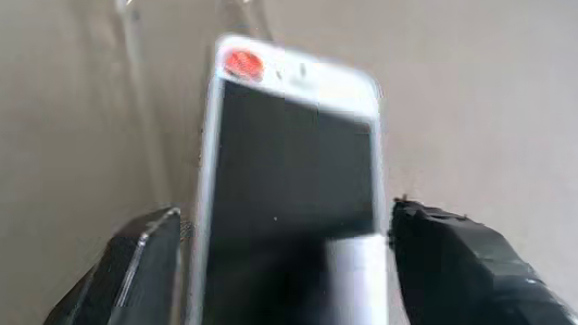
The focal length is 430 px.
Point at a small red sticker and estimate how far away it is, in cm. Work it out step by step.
Location: (243, 64)
Endpoints: (225, 61), (263, 68)
Size in the image = √((263 - 225)² + (68 - 61)²) = 39 px
Physical size ≈ 1.1 cm
Depth = focal length × physical size / size in the image = 430 × 1.1 / 39 = 12.1 cm
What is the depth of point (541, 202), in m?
0.156
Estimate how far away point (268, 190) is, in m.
0.110
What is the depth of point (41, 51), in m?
0.158
